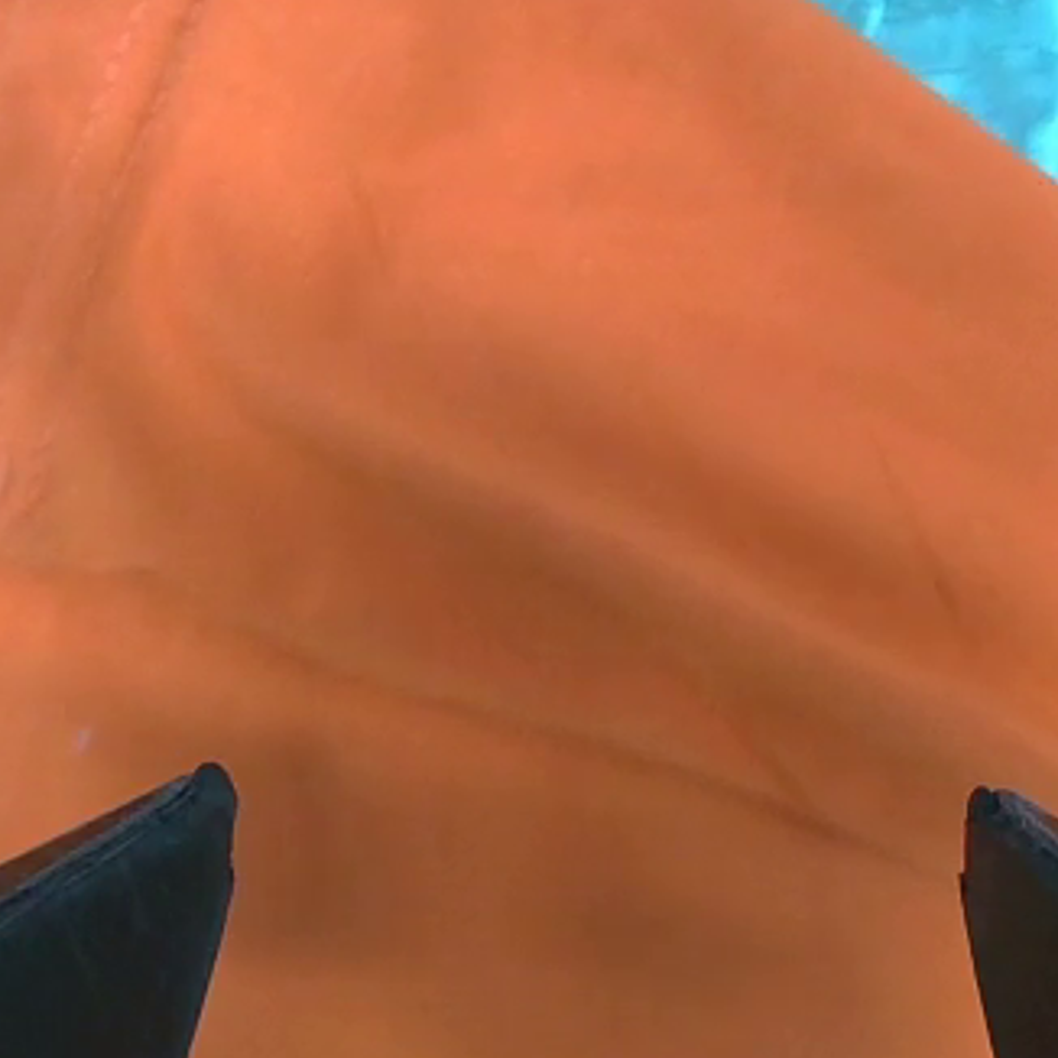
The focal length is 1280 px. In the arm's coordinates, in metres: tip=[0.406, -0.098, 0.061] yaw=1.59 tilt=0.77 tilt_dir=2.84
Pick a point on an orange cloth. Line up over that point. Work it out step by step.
Orange cloth: at (413, 358)
Where the gripper would land: (516, 729)
Error right in the picture ~ -0.015 m
Error up in the picture ~ 0.054 m
Picture right, in the arm's axes = (cos(yaw), sin(yaw)) = (cos(1.59), sin(1.59)) = (-0.019, 1.000)
Picture up, in the arm's axes = (-sin(yaw), cos(yaw)) = (-1.000, -0.019)
Move = error right * picture right + error up * picture up = -0.015 * (-0.019, 1.000) + 0.054 * (-1.000, -0.019) = (-0.054, -0.016) m
Target = tip + move = (0.406, -0.098) + (-0.054, -0.016) = (0.352, -0.114) m
Length of the move = sqrt((-0.054)**2 + (-0.016)**2) = 0.056 m
Lined up before moving (within 0.02 m)? 0.056 >= 0.02, so no
